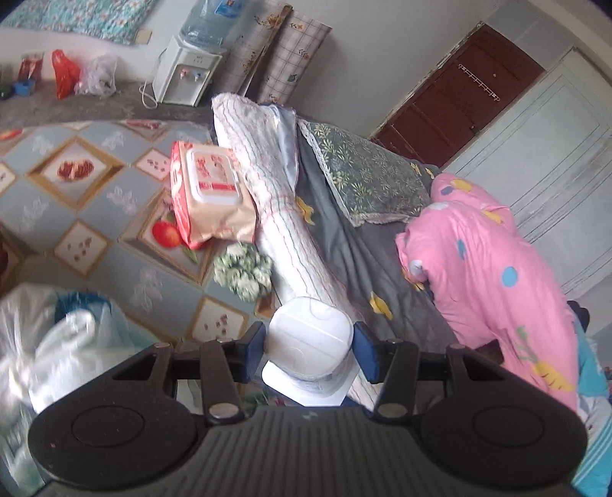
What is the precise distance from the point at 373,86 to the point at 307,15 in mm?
1020

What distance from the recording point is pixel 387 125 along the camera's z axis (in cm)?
268.6

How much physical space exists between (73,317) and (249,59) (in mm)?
1742

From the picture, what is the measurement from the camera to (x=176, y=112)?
4.279 ft

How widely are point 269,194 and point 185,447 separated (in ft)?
1.310

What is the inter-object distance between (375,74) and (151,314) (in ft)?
8.231

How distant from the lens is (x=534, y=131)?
5.469 ft

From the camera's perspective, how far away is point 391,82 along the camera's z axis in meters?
2.169

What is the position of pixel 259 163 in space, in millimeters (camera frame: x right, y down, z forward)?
(-81, -159, 444)

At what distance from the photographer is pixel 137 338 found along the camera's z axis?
8.87 inches

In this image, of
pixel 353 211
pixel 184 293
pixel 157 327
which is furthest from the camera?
pixel 353 211

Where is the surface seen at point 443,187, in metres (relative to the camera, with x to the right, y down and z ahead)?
(0.521, -0.291, 1.009)

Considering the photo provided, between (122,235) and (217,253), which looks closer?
(122,235)

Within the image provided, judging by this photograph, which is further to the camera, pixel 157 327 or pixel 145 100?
pixel 145 100

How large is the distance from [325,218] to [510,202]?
89.38 inches

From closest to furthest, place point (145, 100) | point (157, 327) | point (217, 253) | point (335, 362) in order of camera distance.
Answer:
point (335, 362) < point (157, 327) < point (217, 253) < point (145, 100)

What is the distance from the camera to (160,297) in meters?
0.309

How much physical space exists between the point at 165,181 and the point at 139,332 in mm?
271

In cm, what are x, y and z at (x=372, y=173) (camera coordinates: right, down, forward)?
(15.6, -21.8, 67.8)

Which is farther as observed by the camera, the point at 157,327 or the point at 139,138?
the point at 139,138

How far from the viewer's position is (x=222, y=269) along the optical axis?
0.353 meters

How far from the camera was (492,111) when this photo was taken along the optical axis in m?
1.911

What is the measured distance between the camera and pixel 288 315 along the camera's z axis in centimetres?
14.7
